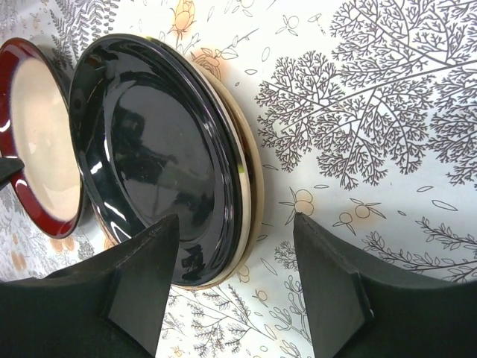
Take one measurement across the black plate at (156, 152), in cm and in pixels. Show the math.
Physical size: about 13.9 cm
Edges: (113, 35), (203, 283)
Size in the image = sqrt((203 - 113)^2 + (283 - 35)^2) = 264 px
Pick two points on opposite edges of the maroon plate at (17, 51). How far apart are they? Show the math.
Physical size: about 20.7 cm
Edges: (23, 40), (51, 237)
Size in the image = sqrt((51 - 23)^2 + (237 - 40)^2) = 199 px
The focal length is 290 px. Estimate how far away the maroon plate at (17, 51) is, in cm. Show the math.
Depth = focal length * physical size / size in the image = 290 * 20.7 / 199 = 30.2 cm
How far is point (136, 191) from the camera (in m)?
0.210
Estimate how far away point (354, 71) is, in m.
0.129
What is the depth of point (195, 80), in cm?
12.5
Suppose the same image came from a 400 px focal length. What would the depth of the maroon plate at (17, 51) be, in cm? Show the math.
Depth = focal length * physical size / size in the image = 400 * 20.7 / 199 = 41.6 cm
